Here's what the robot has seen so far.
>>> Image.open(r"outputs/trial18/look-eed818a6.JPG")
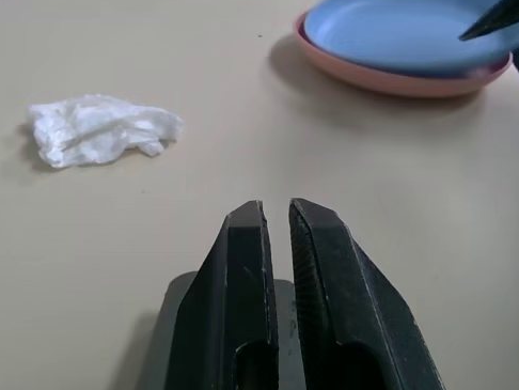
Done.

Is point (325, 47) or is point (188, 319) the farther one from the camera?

point (325, 47)

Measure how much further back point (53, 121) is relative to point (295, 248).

roughly 0.195 m

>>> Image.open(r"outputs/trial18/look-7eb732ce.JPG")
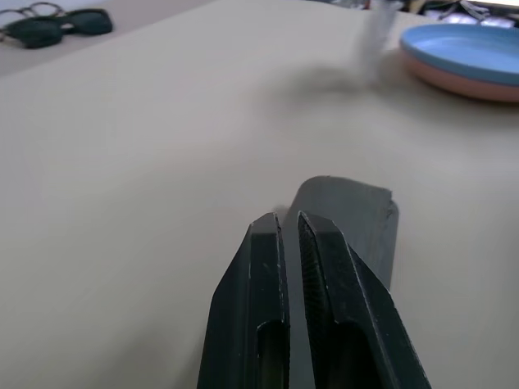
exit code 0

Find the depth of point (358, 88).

roughly 0.339 m

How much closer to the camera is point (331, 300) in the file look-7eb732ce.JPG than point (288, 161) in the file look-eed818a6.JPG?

0.216 m

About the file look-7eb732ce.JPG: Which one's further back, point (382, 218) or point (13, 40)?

point (13, 40)

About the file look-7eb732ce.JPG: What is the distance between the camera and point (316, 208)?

roughly 0.177 m

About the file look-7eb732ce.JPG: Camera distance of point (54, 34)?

roughly 0.462 m

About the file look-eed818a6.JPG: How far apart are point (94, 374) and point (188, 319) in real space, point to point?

roughly 0.124 m

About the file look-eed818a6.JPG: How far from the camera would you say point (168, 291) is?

roughly 0.184 m

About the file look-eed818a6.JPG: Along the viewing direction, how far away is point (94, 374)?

roughly 0.165 m

